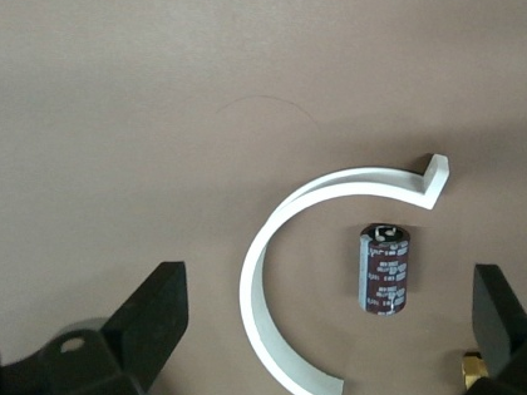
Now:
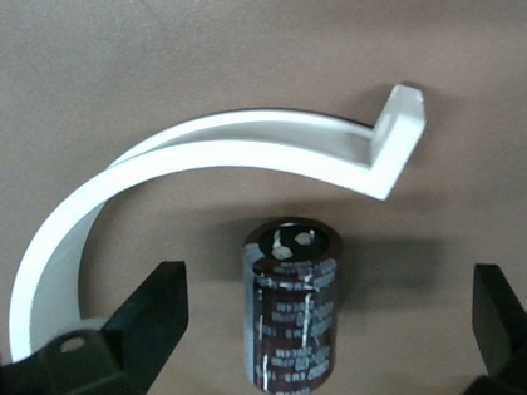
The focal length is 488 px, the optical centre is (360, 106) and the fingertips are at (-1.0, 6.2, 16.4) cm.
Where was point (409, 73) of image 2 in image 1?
[441, 147]
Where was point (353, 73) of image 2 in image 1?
[413, 148]
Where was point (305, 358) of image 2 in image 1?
[393, 292]
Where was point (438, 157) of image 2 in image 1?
[459, 189]
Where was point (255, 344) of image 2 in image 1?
[367, 285]
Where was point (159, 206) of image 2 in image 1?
[312, 219]
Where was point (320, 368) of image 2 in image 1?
[400, 299]
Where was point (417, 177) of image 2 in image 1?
[447, 200]
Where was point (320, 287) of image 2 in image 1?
[401, 254]
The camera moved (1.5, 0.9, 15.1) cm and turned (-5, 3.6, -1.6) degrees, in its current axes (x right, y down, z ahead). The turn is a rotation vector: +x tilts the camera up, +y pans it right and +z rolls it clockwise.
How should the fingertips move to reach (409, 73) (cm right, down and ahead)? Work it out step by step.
Match in image 1: (441, 147)
Lens distortion: small, but the shift is too small to rely on once the turn is undone
Depth by eye ~ 14.5 cm
Right of the camera = (x - centre x) * depth / focal length = (409 - 360) * 14.5 / 488 = 1.5 cm
Down from the camera = (y - centre y) * depth / focal length = (73 - 106) * 14.5 / 488 = -1.0 cm
From the fingertips = (right, down, depth) - fingertips = (1.5, -1.0, 14.5) - (-1.0, 6.2, 16.4) = (2.5, -7.2, -1.9) cm
Is that point where the fingertips would close? no
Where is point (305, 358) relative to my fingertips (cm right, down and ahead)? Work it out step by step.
Match in image 1: (393, 292)
Lens distortion: small
Without the rotation = (393, 292) rotated by (5, -3.6, 1.6) degrees = (357, 245)
Parallax in y = 245 - 358 = -113 px
Pixels from centre = 245 - 106 = 139 px
Depth = (focal length * move down - pixels from centre * move ahead) / parallax = (488 * 0.9 - 139 * 15.1) / (-113) = (439.2 - 2098.9) / (-113) = -1659.7 / (-113) = 14.7 cm
Right of the camera = (x - centre x) * depth / focal length = (305 - 360) * 14.7 / 488 = -1.7 cm
Down from the camera = (y - centre y) * depth / focal length = (358 - 106) * 14.7 / 488 = 7.6 cm
From the fingertips = (right, down, depth) - fingertips = (-1.7, 7.6, 14.7) - (-1.0, 6.2, 16.4) = (-0.7, 1.4, -1.7) cm
Is that point where the fingertips would close? maybe
